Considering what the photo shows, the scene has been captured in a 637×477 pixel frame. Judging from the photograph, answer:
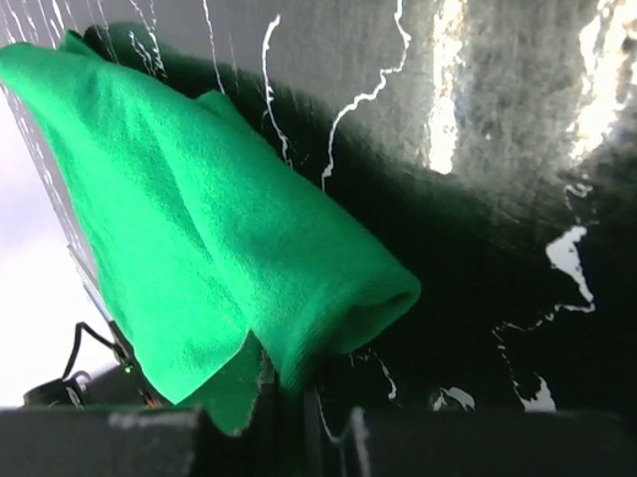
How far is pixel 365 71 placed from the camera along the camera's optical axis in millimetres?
91

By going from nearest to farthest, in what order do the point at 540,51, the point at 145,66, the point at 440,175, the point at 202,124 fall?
the point at 540,51 → the point at 440,175 → the point at 202,124 → the point at 145,66

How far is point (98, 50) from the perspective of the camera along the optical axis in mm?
213

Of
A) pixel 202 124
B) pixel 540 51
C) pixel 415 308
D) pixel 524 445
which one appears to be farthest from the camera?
pixel 202 124

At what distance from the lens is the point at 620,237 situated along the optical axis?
0.217 ft

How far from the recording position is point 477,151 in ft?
0.257

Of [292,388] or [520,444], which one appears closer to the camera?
[520,444]

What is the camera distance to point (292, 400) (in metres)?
0.098

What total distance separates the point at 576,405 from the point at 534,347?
1.2 cm

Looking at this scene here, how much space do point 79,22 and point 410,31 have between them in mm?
198

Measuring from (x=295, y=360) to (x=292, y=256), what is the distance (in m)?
0.023

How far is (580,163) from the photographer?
6.7cm

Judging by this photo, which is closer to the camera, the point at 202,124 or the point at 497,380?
the point at 497,380

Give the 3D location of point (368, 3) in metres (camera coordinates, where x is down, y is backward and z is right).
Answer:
(-0.040, -0.084, 0.008)

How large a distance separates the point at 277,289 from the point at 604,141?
0.222ft

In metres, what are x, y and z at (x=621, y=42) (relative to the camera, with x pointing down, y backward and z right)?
(-0.023, -0.058, 0.035)

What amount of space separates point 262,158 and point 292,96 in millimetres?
18

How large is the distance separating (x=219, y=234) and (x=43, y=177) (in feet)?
1.978

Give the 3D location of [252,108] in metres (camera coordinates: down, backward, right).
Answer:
(-0.034, -0.128, -0.017)

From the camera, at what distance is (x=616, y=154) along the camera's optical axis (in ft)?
0.205

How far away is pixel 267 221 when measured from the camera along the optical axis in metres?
0.113

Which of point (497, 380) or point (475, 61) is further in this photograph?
point (497, 380)

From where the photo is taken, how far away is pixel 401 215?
3.89 inches
